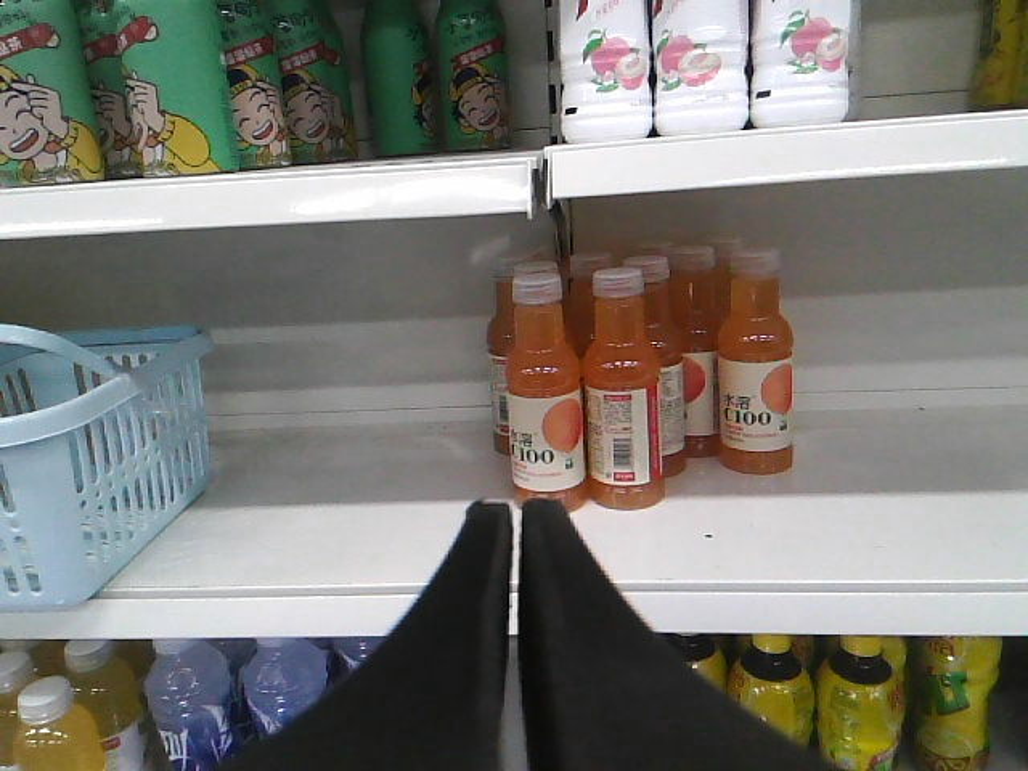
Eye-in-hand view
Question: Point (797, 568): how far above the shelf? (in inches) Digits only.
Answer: 0.0

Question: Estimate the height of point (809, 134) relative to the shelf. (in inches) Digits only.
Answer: 11.5

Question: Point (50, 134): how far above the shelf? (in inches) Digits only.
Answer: 12.8

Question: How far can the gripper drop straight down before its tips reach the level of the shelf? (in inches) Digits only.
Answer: 9.8

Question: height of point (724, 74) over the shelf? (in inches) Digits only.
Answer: 13.0

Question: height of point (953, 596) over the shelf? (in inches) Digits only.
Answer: 0.0

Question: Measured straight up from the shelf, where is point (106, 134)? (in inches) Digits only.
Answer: 12.8

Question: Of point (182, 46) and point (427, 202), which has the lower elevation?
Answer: point (427, 202)

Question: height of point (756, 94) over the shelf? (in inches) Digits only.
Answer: 12.5

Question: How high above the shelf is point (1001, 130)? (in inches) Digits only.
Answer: 11.3

